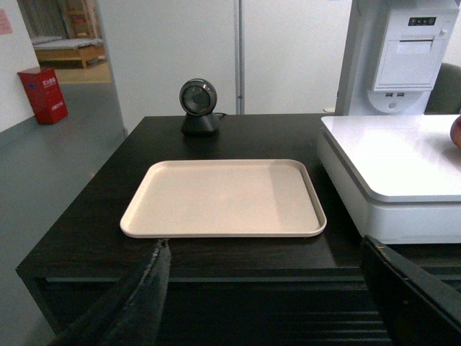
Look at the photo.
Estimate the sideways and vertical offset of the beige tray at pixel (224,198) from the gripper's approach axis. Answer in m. Move the gripper 0.028 metres left and 0.208 metres down.
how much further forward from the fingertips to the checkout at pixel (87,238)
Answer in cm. Looks like 23.7 centimetres.
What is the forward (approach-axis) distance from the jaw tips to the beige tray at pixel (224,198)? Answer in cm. About 32.9 centimetres, forward only.
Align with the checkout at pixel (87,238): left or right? Looks like left.
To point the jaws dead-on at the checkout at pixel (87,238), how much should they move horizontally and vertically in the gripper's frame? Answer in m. To center the checkout at pixel (87,238) on the tool axis, the gripper moves 0.223 metres left and 0.214 metres down.
